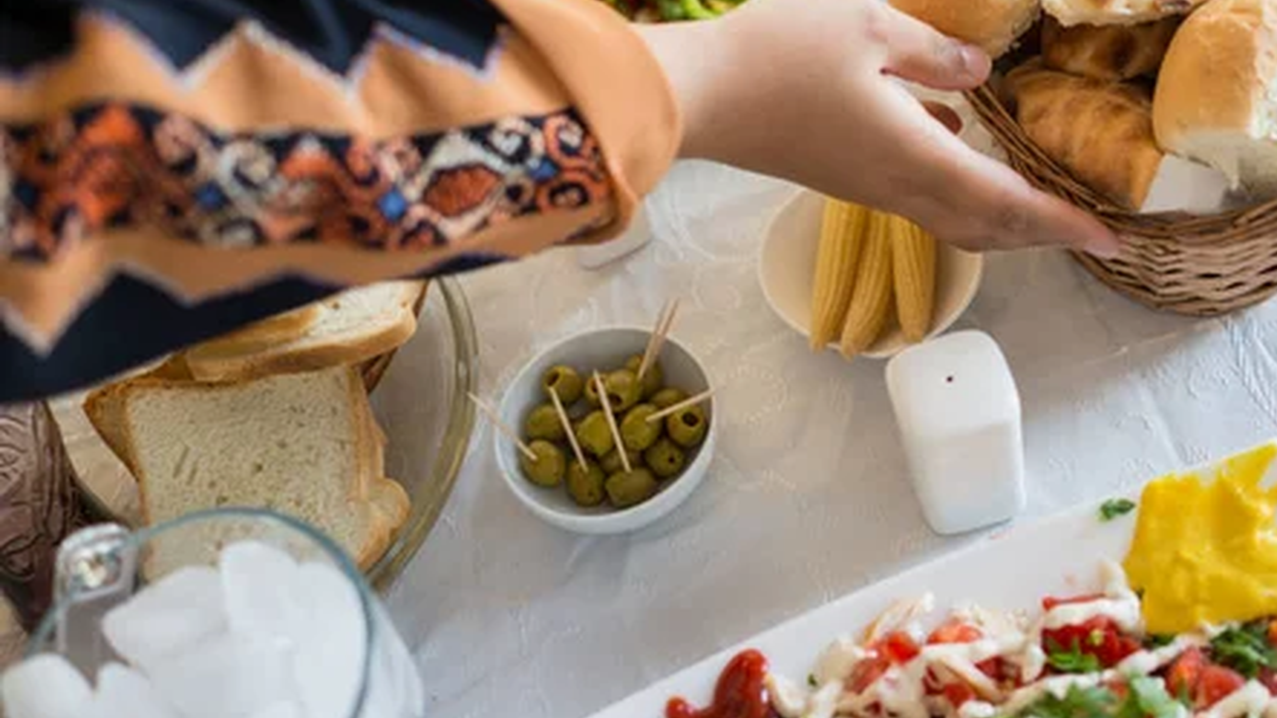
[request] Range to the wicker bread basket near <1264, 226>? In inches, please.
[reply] 31.3 inches.
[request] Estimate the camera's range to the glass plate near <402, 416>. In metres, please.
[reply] 0.872 metres.
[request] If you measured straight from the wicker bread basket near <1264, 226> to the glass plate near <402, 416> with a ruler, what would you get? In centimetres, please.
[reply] 35.7 centimetres.
